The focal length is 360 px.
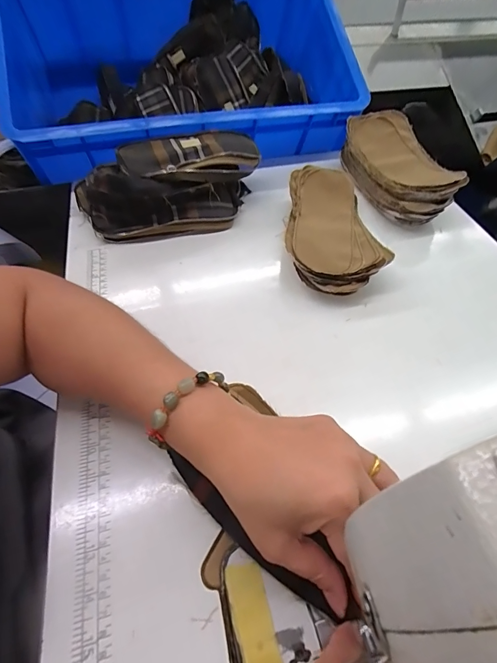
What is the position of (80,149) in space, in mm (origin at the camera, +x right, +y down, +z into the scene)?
(-233, -252, 501)

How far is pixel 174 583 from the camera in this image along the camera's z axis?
0.244 metres

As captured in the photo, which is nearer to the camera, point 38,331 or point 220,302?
point 38,331

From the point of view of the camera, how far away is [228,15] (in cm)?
64.6

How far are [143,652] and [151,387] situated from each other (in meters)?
0.160

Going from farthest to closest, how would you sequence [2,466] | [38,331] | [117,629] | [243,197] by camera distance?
[243,197], [2,466], [38,331], [117,629]

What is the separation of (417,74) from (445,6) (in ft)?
0.617

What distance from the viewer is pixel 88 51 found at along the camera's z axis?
80.4 centimetres

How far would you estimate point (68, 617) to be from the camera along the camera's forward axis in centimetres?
23.2

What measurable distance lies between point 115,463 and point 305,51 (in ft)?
2.614

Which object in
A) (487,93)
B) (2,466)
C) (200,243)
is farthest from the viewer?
(487,93)

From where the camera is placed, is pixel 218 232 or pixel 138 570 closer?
pixel 138 570

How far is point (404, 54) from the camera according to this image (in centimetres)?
88.0

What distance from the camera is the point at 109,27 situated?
75.9 cm

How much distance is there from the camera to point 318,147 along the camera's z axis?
61.0cm

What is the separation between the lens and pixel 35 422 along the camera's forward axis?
19.06 inches

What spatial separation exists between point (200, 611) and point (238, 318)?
27.7 centimetres

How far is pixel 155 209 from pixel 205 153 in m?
0.094

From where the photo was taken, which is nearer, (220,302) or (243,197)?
(220,302)

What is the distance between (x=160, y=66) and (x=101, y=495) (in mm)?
752

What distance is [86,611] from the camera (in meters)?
0.233

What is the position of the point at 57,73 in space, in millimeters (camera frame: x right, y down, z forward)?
(-369, -500, 700)

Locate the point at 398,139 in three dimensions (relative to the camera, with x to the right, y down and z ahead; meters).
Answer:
(0.221, -0.283, 0.532)
